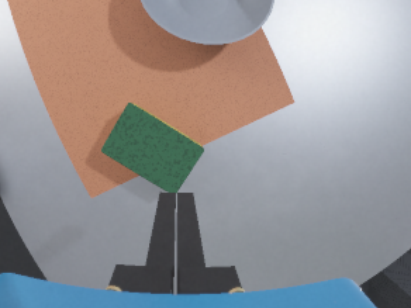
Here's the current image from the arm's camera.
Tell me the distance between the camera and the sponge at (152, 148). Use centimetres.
28.1 centimetres

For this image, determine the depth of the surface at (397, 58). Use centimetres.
34.9 centimetres

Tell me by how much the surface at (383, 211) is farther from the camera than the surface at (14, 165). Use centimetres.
10.4 centimetres

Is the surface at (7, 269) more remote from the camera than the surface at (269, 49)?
yes

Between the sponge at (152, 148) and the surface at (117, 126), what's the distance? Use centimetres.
4.8 centimetres

